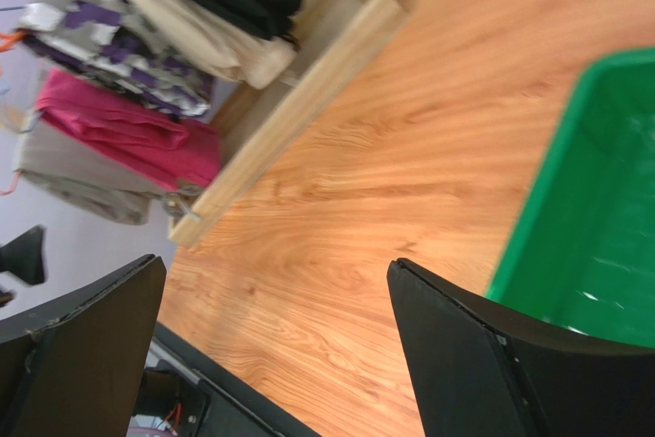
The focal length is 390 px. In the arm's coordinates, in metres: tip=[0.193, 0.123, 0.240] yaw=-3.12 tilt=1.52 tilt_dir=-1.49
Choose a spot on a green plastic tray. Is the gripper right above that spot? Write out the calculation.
Green plastic tray: pixel (581, 277)
Going straight down, the gripper lands at: (526, 364)
Gap right in the image ≈ 0.054 m
Gap up in the image ≈ 0.048 m
Image right, in the arm's axes = (cos(yaw), sin(yaw)) = (cos(-3.12), sin(-3.12)) = (-1.000, -0.022)
Image up, in the arm's axes = (-sin(yaw), cos(yaw)) = (0.022, -1.000)
Move = gap right × image right + gap up × image up = 0.054 × (-1.000, -0.022) + 0.048 × (0.022, -1.000) = (-0.053, -0.049) m
Target = tip + move = (0.193, 0.123) + (-0.053, -0.049) = (0.140, 0.074) m
Distance to move = √((-0.053)² + (-0.049)²) = 0.072 m
Lined up (within 0.02 m)? 0.072 ≥ 0.02, so no
